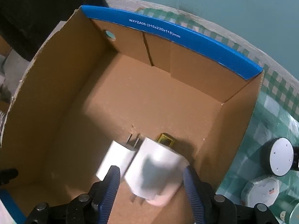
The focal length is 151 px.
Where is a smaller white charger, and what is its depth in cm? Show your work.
Location: (116, 161)
Edges: (103, 158), (126, 170)
Apparent size = √((126 − 103)² + (170 − 158)²) = 26 px
True size ≈ 3.1 cm
Depth = focal length × true size / apparent size = 151 × 3.1 / 26 = 18.0 cm
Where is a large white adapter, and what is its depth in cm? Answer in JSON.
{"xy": [155, 168], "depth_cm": 17.5}
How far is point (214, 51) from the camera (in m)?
0.114
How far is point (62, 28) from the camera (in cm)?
13.2
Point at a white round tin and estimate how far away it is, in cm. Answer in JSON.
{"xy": [260, 192], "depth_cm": 16.8}
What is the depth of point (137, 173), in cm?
18.0
